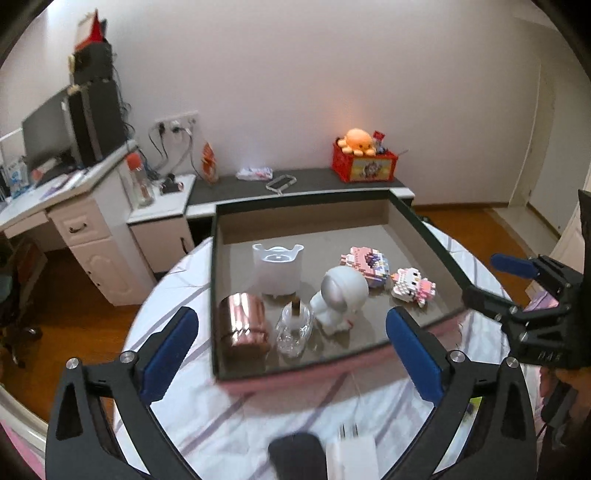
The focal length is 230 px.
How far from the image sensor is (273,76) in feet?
3.00

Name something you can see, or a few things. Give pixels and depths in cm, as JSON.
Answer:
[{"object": "tray", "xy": [414, 221], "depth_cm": 29.6}]

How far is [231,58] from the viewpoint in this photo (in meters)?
0.80

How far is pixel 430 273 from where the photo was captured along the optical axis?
0.877ft

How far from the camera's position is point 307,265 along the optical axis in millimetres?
296

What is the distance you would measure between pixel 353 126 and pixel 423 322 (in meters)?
1.24

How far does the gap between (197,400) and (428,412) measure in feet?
0.74

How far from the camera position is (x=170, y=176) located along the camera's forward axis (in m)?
1.07

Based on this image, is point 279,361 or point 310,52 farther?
point 310,52

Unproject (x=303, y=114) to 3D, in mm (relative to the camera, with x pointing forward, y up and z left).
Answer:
(1084, 686, -73)

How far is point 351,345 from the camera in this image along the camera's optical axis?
0.21 meters

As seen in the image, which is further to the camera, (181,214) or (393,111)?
(393,111)

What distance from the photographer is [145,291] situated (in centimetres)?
96.3

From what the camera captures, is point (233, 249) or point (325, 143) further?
point (325, 143)

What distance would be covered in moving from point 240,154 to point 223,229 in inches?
38.66

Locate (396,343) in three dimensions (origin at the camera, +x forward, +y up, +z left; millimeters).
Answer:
(91, -47, -50)

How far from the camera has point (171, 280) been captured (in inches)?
10.76

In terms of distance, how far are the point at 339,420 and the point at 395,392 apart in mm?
63
